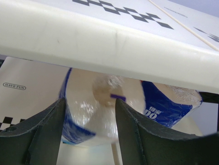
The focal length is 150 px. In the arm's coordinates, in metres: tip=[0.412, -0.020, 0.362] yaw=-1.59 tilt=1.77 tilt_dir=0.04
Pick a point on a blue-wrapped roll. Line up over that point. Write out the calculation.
Blue-wrapped roll: pixel (103, 113)
Going straight down, the gripper lands at: (67, 157)
Error right in the image ≈ 0.015 m
Error up in the image ≈ -0.009 m (measured parallel to the ground, though from here the point appears above the landing spot)
Image right, in the arm's axes = (cos(yaw), sin(yaw)) = (cos(-1.59), sin(-1.59)) = (-0.019, -1.000)
Image up, in the arm's axes = (-sin(yaw), cos(yaw)) = (1.000, -0.019)
Move = error right × image right + error up × image up = 0.015 × (-0.019, -1.000) + (-0.009) × (1.000, -0.019) = (-0.009, -0.015) m
New position = tip + move = (0.412, -0.020) + (-0.009, -0.015) = (0.403, -0.035) m
Length of the move = √((-0.009)² + (-0.015)²) = 0.017 m
Lined up before moving (within 0.02 m)? 0.017 < 0.02, so yes
